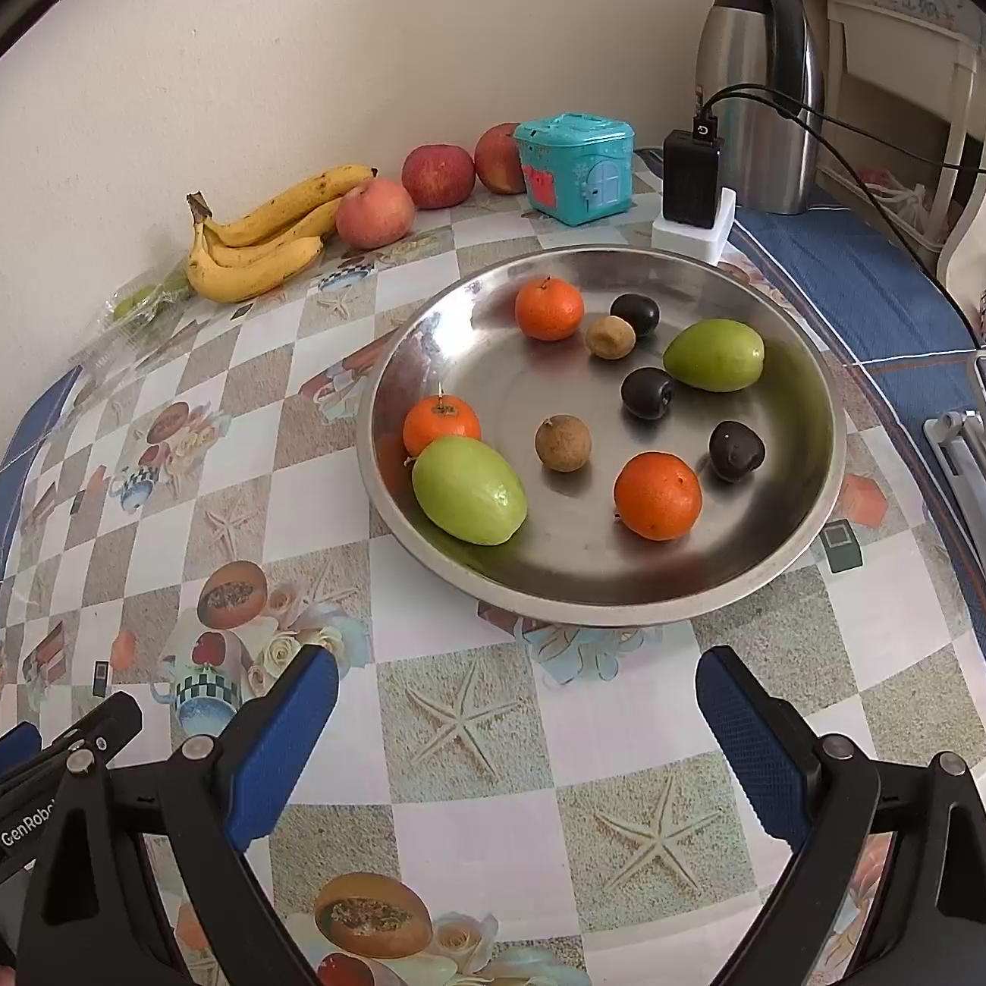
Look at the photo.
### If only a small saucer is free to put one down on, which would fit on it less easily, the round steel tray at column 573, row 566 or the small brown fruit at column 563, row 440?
The round steel tray

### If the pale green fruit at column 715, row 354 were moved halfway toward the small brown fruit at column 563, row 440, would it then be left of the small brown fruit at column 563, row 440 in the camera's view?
No

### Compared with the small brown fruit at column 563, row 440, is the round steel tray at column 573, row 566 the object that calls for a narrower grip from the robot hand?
No

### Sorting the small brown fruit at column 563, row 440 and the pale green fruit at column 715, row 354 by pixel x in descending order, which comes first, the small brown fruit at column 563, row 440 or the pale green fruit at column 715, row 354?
The pale green fruit

